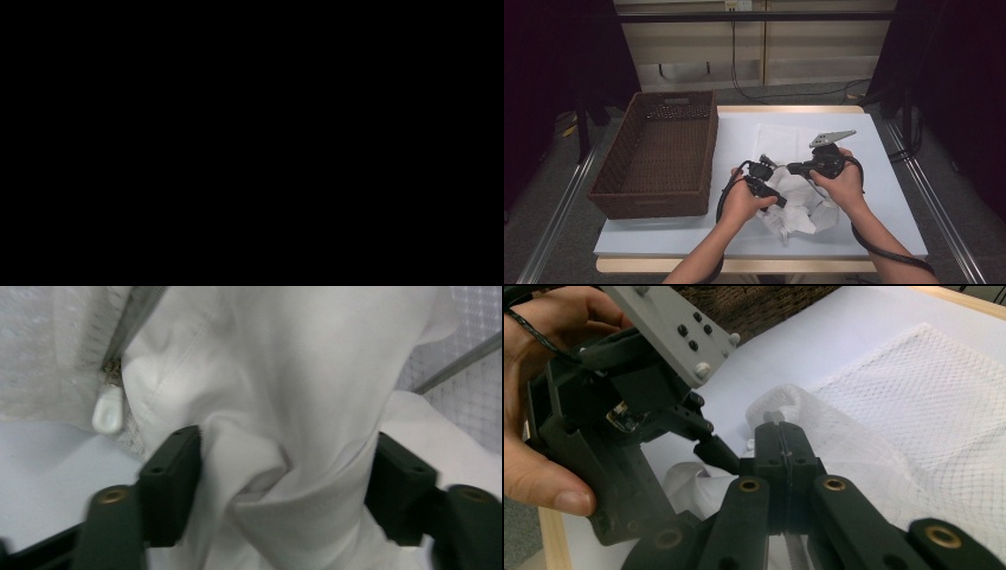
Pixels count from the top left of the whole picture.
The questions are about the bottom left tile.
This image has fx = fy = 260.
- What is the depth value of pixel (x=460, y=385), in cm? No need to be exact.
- 18 centimeters
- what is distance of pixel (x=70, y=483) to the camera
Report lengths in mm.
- 107 millimeters
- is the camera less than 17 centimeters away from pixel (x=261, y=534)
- yes
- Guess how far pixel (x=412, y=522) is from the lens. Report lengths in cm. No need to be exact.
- 7 centimeters
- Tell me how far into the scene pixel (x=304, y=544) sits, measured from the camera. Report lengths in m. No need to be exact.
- 0.08 meters
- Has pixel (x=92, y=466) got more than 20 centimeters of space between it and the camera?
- no
